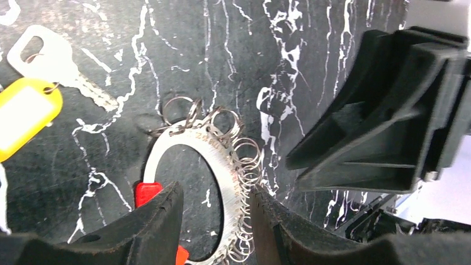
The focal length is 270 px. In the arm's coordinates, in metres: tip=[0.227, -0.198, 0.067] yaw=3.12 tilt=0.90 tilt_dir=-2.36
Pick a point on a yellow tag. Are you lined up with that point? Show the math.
Yellow tag: pixel (17, 113)
Spot straight below the gripper: (165, 164)
Gap right in the picture ≈ -0.078 m
Gap up in the picture ≈ 0.042 m
Picture right, in the arm's axes = (cos(yaw), sin(yaw)) = (cos(3.12), sin(3.12)) = (-1.000, 0.022)
Picture up, in the arm's axes = (-sin(yaw), cos(yaw)) = (-0.022, -1.000)
Move = gap right * picture right + gap up * picture up = -0.078 * (-1.000, 0.022) + 0.042 * (-0.022, -1.000) = (0.077, -0.044) m
Target = tip + move = (0.227, -0.198) + (0.077, -0.044) = (0.304, -0.242) m
Length of the move = sqrt(0.077^2 + (-0.044)^2) = 0.089 m
Lined up (within 0.02 m)? 0.089 >= 0.02, so no
